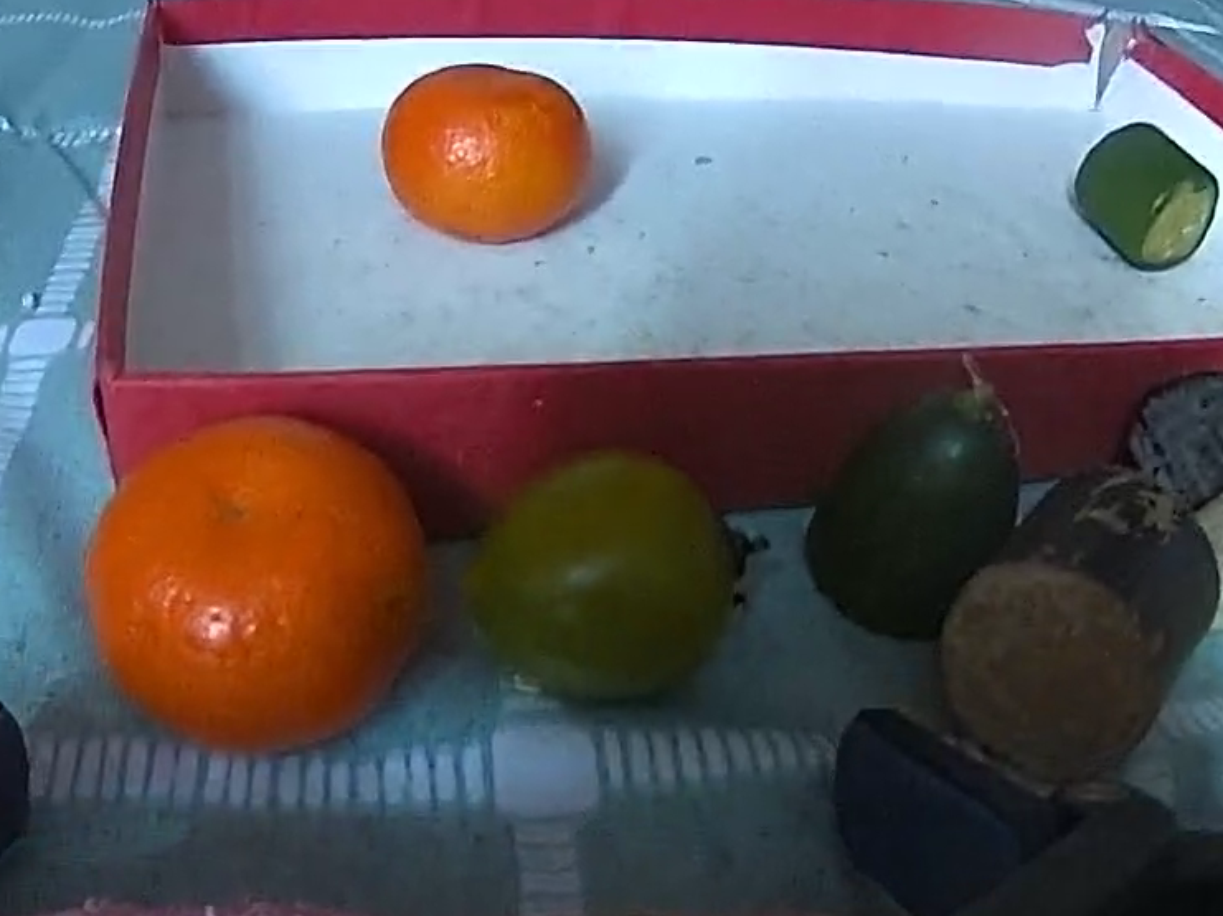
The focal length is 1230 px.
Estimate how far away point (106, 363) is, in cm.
17.1
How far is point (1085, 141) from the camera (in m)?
0.35
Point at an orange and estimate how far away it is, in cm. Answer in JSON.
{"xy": [261, 561], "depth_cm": 14.2}
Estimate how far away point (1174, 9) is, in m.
0.53
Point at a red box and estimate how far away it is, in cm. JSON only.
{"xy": [829, 212], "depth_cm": 29.6}
